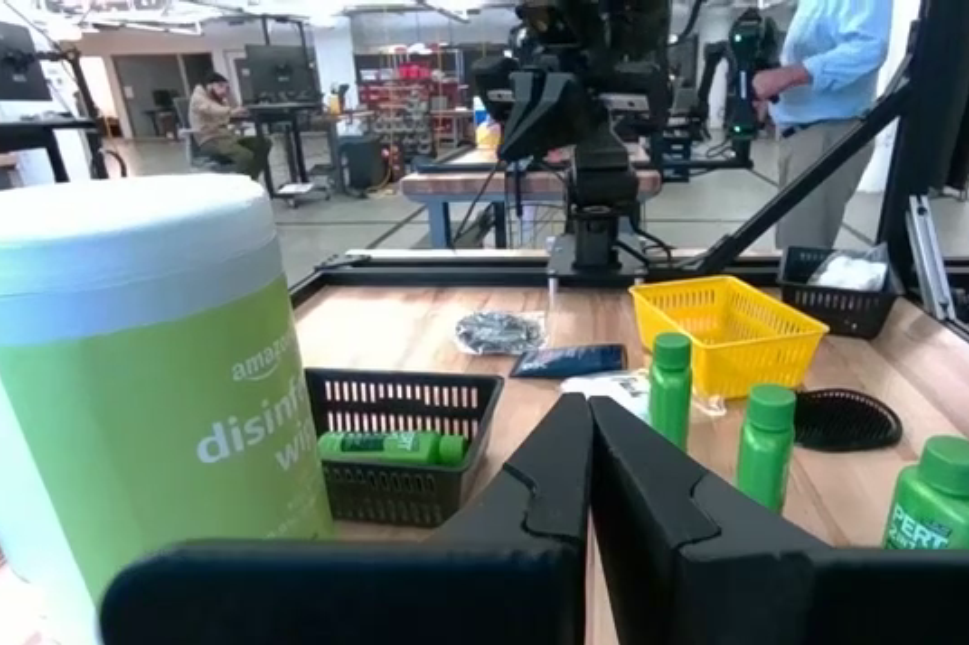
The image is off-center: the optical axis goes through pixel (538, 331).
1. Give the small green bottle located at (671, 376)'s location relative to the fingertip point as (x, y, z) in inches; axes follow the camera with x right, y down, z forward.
[2.9, 0.4, 10.2]
